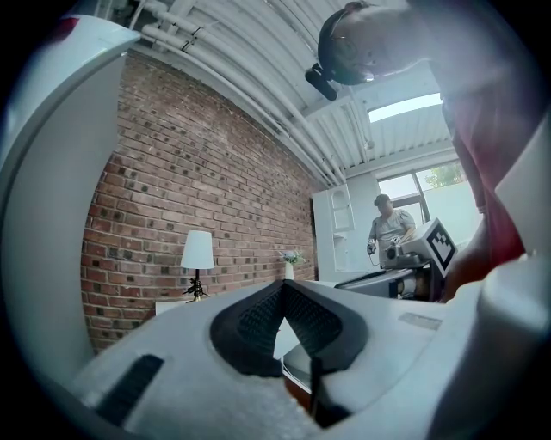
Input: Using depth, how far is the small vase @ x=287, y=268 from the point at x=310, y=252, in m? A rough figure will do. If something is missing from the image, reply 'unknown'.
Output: 0.7
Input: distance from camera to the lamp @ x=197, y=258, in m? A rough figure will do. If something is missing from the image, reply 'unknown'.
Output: 0.5
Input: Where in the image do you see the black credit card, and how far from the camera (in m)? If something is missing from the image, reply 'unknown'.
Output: unknown
